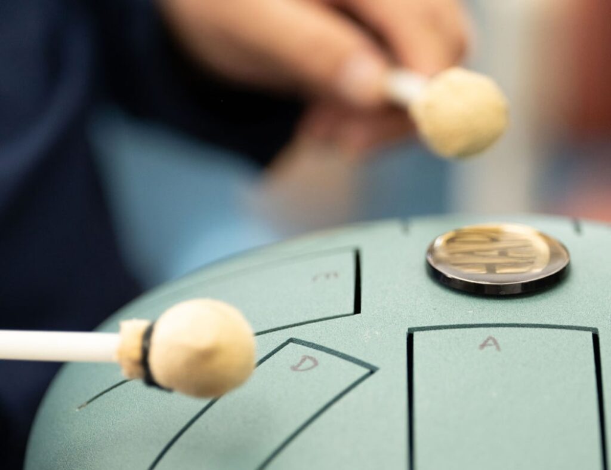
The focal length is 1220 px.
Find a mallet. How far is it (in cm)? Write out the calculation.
Pixel: (452, 108)
Opposite edges: (386, 83), (503, 129)
Span in pixels = √((503 − 386)² + (129 − 83)²) = 126 px
True span ≈ 3.8 cm
Distance from the camera = focal length × true span / span in pixels = 1220 × 3.8 / 126 = 36.8 cm
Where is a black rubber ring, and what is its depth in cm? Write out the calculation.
Pixel: (145, 358)
Opposite edges: (147, 326), (151, 386)
Span in pixels = √((151 − 147)² + (386 − 326)²) = 60 px
True span ≈ 1.3 cm
Distance from the camera = focal length × true span / span in pixels = 1220 × 1.3 / 60 = 26.4 cm
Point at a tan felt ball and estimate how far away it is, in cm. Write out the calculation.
Pixel: (198, 347)
Opposite edges: (120, 349), (254, 347)
Span in pixels = √((254 − 120)² + (349 − 347)²) = 134 px
True span ≈ 2.9 cm
Distance from the camera = focal length × true span / span in pixels = 1220 × 2.9 / 134 = 26.4 cm
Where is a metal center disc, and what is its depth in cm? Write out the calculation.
Pixel: (497, 259)
Opposite edges: (426, 258), (568, 260)
Span in pixels = √((568 − 426)² + (260 − 258)²) = 142 px
True span ≈ 3.8 cm
Distance from the camera = focal length × true span / span in pixels = 1220 × 3.8 / 142 = 32.6 cm
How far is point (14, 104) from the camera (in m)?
0.488
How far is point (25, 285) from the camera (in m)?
0.474
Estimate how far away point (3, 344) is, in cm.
29.4
